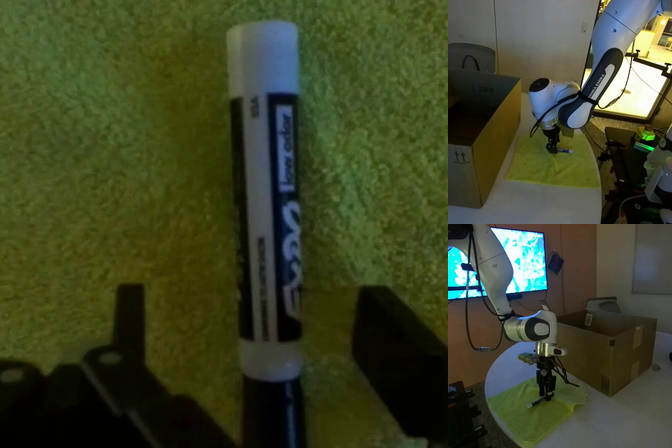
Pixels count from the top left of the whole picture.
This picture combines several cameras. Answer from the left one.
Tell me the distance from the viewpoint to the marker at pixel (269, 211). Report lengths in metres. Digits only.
0.172
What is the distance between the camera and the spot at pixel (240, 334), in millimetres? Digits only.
179
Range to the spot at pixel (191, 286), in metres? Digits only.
0.192
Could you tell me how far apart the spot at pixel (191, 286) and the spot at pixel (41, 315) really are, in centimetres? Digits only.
5.3
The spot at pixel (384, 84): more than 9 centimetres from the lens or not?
Yes.
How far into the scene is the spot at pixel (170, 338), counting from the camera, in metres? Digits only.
0.195
